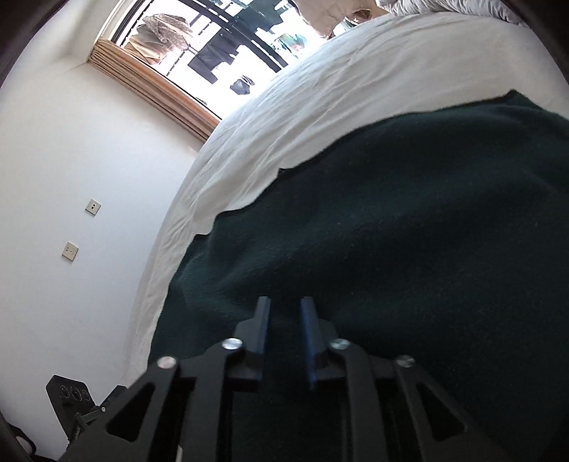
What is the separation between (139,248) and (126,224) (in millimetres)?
205

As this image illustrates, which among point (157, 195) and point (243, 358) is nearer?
point (243, 358)

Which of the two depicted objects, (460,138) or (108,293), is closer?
(460,138)

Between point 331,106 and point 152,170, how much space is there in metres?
1.764

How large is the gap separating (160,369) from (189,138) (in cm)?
244.4

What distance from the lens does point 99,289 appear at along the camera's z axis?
0.930 meters

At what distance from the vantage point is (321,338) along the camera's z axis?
0.089 m

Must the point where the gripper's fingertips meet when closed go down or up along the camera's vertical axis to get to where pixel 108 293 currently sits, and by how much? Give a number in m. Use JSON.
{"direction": "down", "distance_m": 0.232}

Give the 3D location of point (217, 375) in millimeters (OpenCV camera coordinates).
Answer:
(-23, 44, 64)

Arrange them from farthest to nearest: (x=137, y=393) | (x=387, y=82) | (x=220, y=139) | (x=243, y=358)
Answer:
(x=220, y=139), (x=387, y=82), (x=243, y=358), (x=137, y=393)

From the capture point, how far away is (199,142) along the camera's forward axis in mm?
2052

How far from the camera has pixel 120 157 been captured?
1.323 meters

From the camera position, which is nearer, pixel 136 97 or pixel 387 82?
pixel 387 82

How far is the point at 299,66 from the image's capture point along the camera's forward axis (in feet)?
2.385

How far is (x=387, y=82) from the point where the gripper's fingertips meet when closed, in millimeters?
350

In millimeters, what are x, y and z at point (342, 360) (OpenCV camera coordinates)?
(22, 43, 75)

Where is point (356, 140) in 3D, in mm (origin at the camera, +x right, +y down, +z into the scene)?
(71, -106, 193)

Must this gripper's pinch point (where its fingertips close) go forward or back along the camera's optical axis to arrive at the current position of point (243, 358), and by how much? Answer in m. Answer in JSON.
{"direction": "back", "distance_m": 0.050}

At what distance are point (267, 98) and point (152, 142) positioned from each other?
1583 millimetres

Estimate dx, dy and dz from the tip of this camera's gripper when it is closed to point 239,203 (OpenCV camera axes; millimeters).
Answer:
(-73, -106, 207)

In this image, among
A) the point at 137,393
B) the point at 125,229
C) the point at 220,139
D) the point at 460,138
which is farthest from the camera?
the point at 125,229

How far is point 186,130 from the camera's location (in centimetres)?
196.2

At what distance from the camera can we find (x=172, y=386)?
0.192 ft

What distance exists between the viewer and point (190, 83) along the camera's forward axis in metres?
2.512

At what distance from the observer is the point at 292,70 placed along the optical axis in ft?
2.423

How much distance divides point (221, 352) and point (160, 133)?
2.346 metres

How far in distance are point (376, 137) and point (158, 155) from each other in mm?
2036
